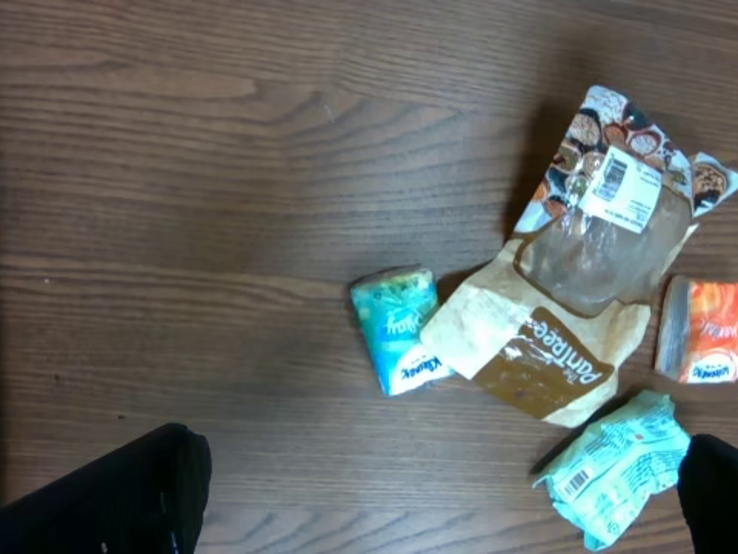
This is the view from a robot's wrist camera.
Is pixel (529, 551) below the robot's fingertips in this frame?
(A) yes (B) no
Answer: A
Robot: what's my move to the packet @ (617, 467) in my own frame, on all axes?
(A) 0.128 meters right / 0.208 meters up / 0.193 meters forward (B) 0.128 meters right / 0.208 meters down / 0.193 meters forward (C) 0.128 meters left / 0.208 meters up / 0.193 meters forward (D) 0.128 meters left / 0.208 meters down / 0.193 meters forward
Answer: B
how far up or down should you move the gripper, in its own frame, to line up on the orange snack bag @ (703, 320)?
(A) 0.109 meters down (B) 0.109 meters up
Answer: A
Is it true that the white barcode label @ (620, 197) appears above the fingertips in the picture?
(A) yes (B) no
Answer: A
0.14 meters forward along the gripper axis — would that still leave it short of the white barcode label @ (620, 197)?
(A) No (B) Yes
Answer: B
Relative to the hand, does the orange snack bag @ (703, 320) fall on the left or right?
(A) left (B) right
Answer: B
